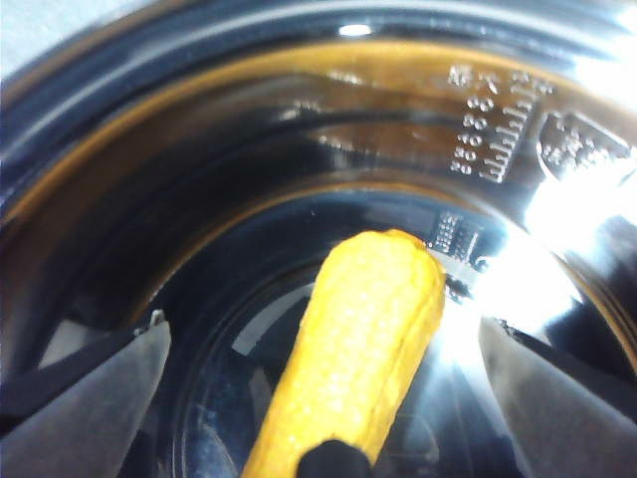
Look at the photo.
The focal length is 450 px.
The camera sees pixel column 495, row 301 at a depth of 16.8 centimeters.
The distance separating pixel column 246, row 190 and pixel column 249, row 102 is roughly 3.8 centimeters.
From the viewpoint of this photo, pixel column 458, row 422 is 17.0 centimeters away.
